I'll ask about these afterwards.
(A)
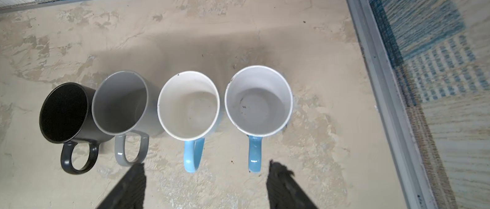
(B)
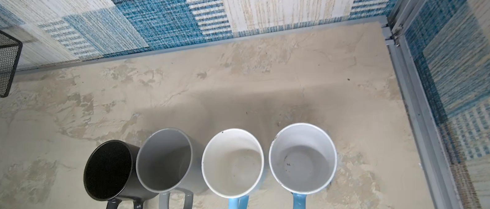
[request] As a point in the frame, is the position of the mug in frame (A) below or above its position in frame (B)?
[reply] above
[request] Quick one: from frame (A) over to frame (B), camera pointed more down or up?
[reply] up
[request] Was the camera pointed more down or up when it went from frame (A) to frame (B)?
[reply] up
